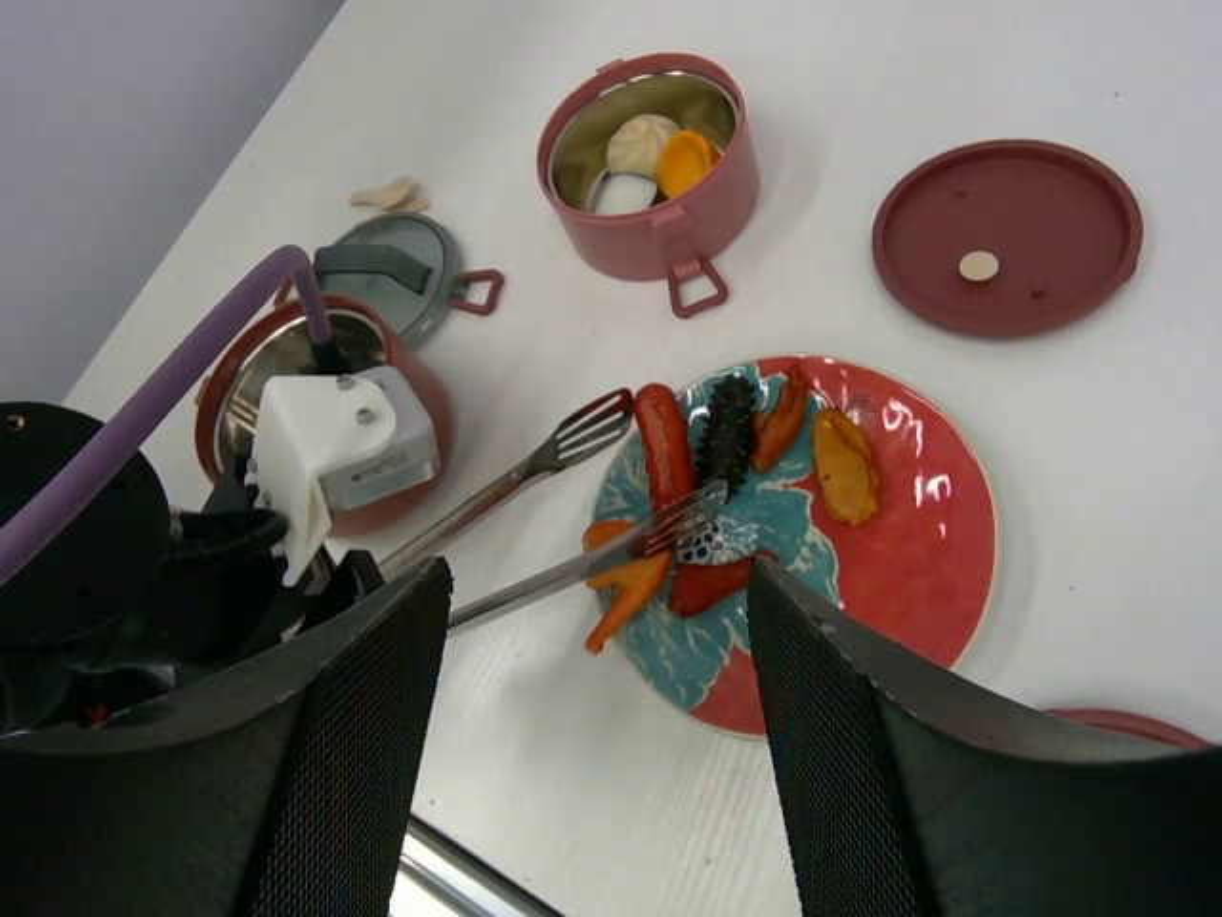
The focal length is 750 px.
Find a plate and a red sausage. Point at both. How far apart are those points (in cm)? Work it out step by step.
Plate: pixel (909, 574), depth ≈ 37.9 cm
Red sausage: pixel (659, 419), depth ≈ 42.3 cm
Offset across the image ≈ 14.9 cm
Depth offset = 42.3 - 37.9 = 4.4 cm
Total distance = √(offset across the image² + depth offset²) = √(14.9² + 4.4²) = 15.5 cm
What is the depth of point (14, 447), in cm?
16.8
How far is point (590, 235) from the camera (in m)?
0.501
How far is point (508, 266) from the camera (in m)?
0.574
